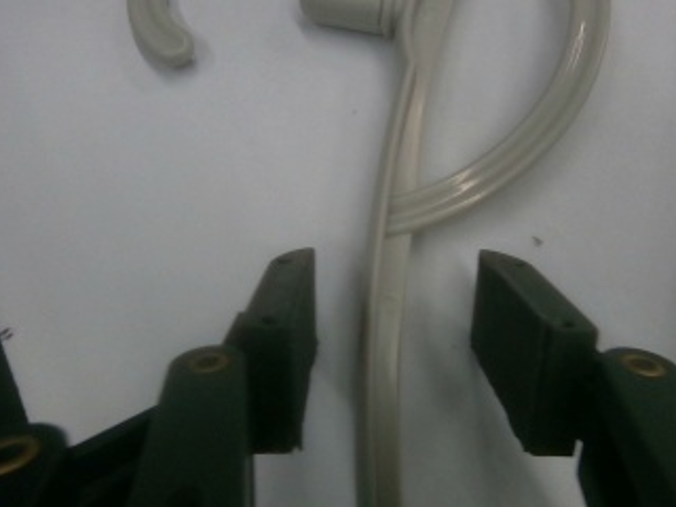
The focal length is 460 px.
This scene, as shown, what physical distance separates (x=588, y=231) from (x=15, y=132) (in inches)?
6.24

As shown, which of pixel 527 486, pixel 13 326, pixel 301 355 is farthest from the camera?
pixel 13 326

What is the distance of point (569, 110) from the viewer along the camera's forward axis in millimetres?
113

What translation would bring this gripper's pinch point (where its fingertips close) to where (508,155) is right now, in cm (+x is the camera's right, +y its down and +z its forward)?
(3.0, -3.3, 0.1)

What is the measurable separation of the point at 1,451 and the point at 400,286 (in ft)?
0.250

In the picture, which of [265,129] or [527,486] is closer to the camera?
[527,486]

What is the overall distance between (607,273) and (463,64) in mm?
67

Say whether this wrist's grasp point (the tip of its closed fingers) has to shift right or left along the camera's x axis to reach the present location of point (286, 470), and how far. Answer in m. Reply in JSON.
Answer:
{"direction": "left", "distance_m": 0.025}

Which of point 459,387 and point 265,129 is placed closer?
point 459,387

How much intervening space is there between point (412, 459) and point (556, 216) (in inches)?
2.68

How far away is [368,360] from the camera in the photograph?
0.103m

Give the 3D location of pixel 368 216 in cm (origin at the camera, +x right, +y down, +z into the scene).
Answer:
(0.8, -0.9, 11.6)

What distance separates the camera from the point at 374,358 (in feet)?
0.338

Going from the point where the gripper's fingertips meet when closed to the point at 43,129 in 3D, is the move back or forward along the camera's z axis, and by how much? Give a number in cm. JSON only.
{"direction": "forward", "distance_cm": 2.1}

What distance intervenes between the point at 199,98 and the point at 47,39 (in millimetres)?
54

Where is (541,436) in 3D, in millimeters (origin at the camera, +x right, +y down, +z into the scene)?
(32, 29, 71)

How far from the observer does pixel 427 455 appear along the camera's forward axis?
0.102 metres

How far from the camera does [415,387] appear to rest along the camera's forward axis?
0.106 m

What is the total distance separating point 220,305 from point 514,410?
7.2 cm

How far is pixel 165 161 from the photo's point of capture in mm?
127

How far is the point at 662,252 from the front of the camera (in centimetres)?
10.8

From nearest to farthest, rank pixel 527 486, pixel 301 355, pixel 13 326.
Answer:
pixel 301 355
pixel 527 486
pixel 13 326

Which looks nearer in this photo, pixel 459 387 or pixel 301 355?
pixel 301 355

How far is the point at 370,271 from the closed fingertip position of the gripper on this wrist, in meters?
0.009

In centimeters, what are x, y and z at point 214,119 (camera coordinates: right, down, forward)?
(-3.4, -3.7, 12.8)

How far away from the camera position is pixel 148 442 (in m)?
0.053

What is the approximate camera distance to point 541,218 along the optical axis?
11.3cm
